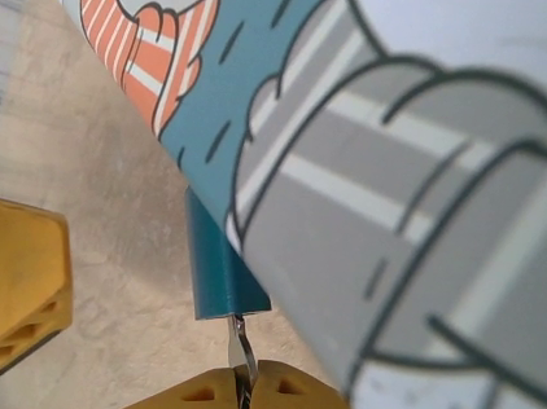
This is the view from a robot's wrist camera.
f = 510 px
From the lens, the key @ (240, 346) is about 8.8 centimeters away.
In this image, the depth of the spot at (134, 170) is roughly 23.4 centimeters.
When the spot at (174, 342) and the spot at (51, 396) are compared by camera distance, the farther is the spot at (51, 396).
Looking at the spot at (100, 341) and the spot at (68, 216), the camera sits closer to the spot at (100, 341).
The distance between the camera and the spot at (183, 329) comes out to 18.1 centimeters.
